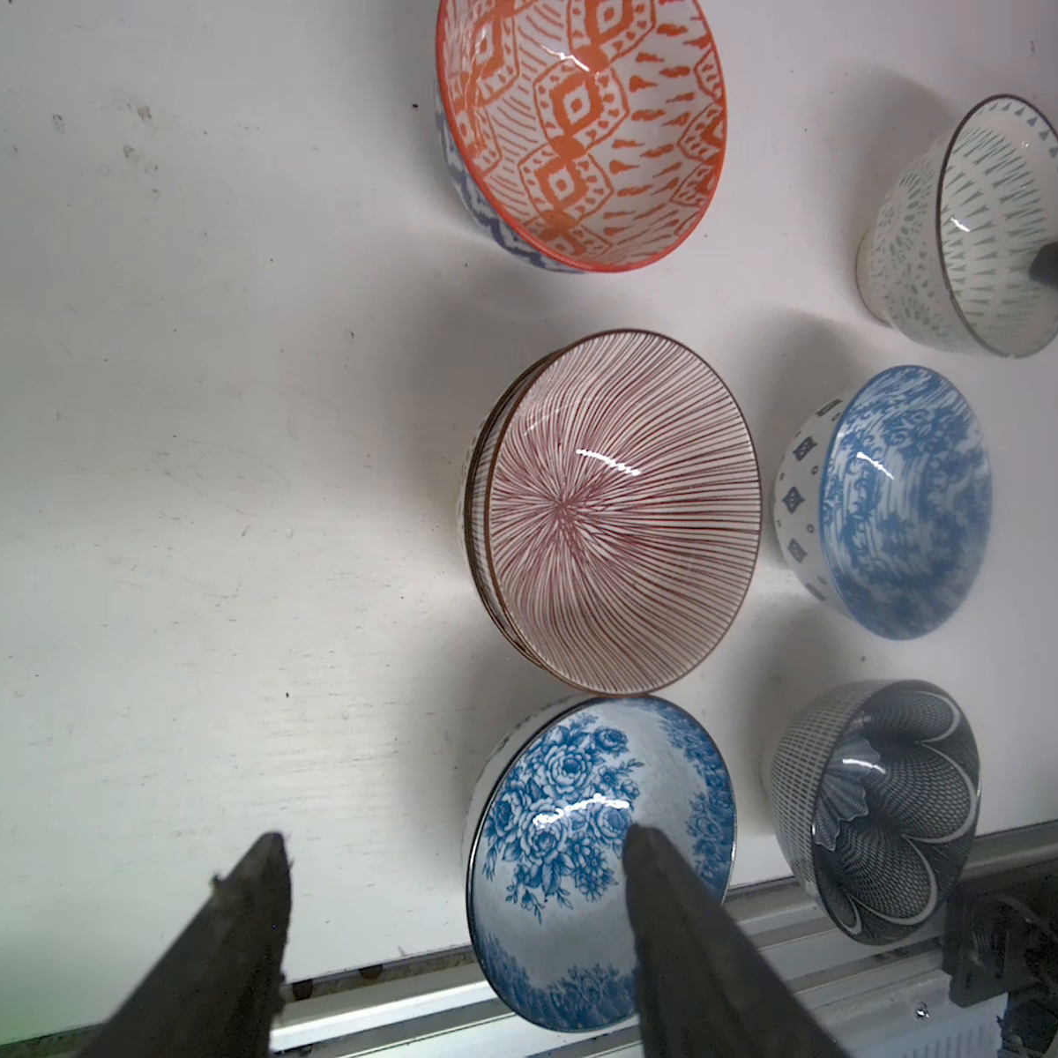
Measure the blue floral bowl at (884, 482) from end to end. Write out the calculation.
True span ≈ 12.0 cm
Opposite edges: (827, 603), (957, 390)
Apparent span = √((957 − 827)² + (603 − 390)²) = 250 px
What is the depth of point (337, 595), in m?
0.24
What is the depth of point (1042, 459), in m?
0.40
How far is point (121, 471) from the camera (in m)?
0.21
